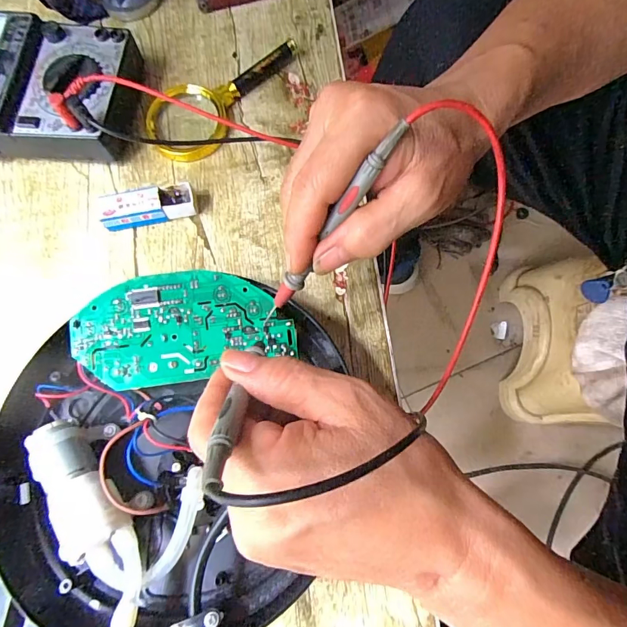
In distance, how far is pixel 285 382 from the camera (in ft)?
0.58

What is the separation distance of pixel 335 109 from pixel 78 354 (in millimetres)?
217

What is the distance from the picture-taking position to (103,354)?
264 mm

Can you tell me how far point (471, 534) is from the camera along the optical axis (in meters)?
0.15

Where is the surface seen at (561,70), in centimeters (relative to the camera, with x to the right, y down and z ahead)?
(15.6, -15.3, 25.4)

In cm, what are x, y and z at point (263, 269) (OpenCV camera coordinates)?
(-4.0, -3.5, 32.2)

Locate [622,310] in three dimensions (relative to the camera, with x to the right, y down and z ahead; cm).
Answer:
(37.0, -0.3, 48.2)

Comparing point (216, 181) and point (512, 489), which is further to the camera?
point (512, 489)

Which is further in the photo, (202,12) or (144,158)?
(202,12)

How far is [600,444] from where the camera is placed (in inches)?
28.35

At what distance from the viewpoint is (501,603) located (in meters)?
0.15

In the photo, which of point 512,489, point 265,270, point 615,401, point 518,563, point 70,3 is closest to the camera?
point 518,563

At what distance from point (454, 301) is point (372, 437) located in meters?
0.70

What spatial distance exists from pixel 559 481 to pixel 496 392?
0.18 metres

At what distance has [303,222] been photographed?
0.21m

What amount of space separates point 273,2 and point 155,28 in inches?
4.56

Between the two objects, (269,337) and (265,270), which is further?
(265,270)

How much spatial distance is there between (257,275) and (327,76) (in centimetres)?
20.0

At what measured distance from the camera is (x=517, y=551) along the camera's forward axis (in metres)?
0.15

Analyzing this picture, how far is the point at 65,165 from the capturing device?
1.138 ft

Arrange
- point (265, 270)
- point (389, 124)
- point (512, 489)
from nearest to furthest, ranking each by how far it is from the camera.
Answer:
point (389, 124), point (265, 270), point (512, 489)

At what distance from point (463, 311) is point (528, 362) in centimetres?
17.1

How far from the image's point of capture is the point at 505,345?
781mm
